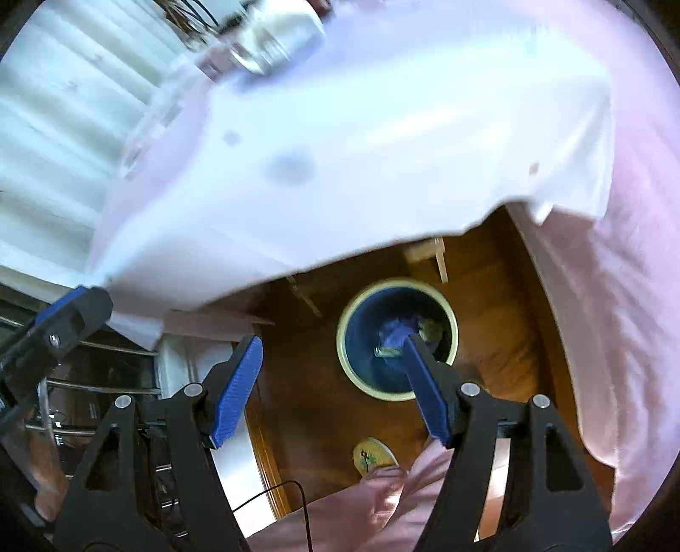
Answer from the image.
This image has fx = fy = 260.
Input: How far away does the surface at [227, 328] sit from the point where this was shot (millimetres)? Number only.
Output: 646
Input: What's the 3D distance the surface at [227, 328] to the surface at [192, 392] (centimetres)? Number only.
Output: 63.8
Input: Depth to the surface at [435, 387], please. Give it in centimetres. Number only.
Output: 7.8
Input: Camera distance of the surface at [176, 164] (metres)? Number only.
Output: 0.200
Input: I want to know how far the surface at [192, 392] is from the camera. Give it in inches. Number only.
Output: 2.8
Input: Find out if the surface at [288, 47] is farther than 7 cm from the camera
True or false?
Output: True
